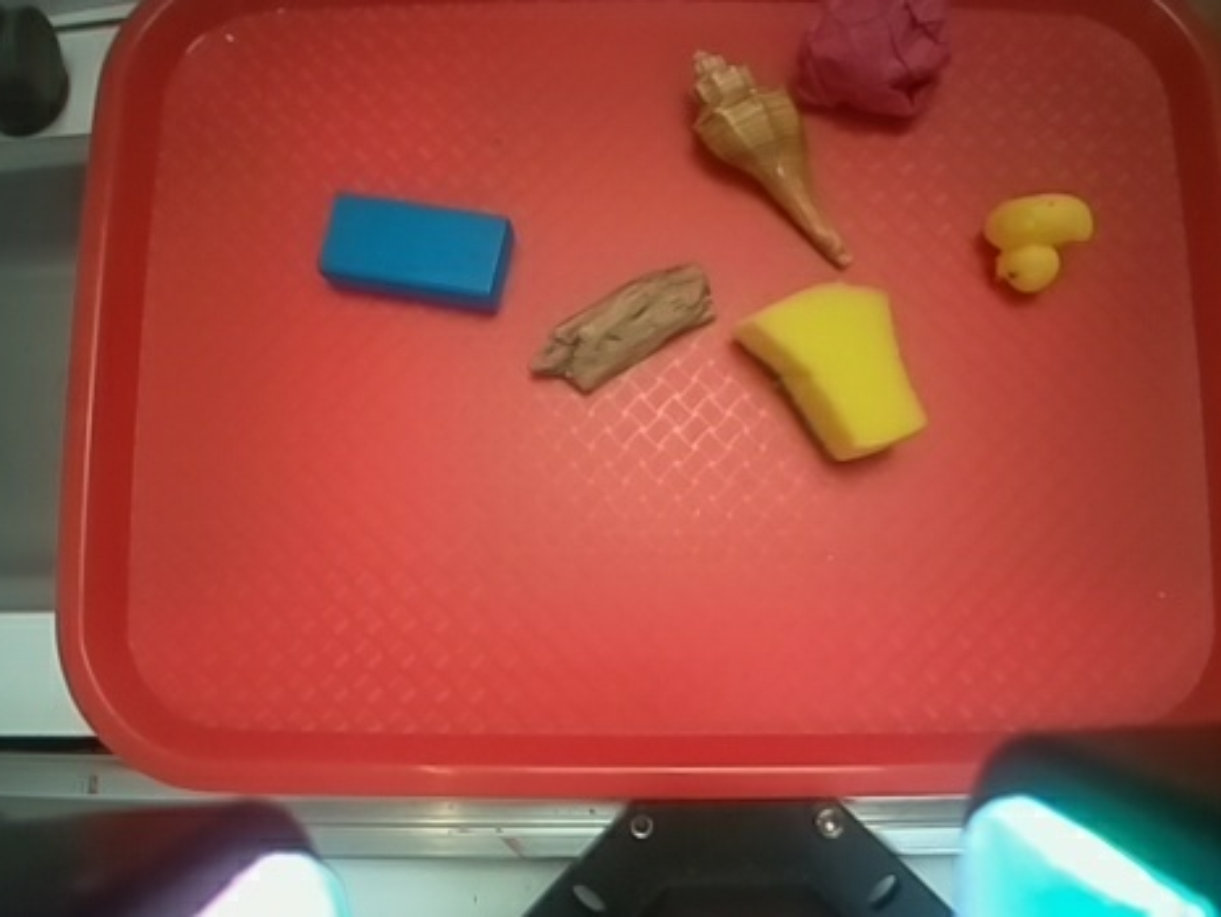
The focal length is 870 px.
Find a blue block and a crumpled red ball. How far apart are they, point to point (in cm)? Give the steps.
Blue block: at (412, 252), depth ≈ 28.5 cm
Crumpled red ball: at (881, 43), depth ≈ 27.4 cm
Difference across the image ≈ 16.8 cm
Depth difference = 28.5 - 27.4 = 1.1 cm
Straight-line distance = sqrt(difference across the image^2 + depth difference^2) = sqrt(16.8^2 + 1.1^2) = 16.8 cm
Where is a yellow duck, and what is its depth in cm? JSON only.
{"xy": [1036, 237], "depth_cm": 27.9}
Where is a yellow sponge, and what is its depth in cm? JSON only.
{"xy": [831, 370], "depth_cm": 26.4}
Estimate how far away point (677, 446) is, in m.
0.293
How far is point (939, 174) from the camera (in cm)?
30.3
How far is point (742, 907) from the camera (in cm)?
24.1
